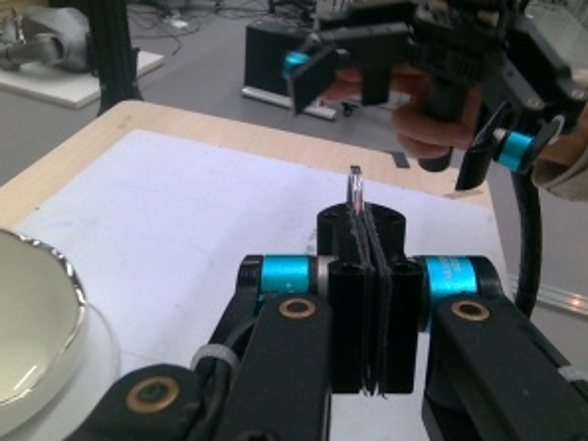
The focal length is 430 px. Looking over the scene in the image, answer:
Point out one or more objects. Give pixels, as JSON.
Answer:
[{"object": "small metal ring", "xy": [355, 188]}]

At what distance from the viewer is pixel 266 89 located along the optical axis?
2.134 metres

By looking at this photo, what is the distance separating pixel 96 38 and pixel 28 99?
871 mm

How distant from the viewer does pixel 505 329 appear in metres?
0.064

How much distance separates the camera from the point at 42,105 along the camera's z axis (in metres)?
1.861

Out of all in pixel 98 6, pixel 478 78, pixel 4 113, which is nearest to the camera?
pixel 478 78

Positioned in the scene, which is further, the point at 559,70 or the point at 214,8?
the point at 214,8

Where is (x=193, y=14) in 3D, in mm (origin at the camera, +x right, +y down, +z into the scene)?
(-704, -1447, 3044)

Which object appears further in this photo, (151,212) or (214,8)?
(214,8)

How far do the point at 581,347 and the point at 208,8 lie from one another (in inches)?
122.78

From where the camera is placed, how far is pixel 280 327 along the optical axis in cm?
6.7

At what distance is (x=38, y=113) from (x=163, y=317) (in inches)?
70.66

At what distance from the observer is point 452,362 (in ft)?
0.210

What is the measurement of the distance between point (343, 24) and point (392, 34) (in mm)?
30

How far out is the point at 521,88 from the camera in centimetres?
19.1

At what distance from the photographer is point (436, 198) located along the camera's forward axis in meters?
0.561

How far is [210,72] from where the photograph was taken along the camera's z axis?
2326 mm

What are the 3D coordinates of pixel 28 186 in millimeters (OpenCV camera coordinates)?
(-311, -40, 518)
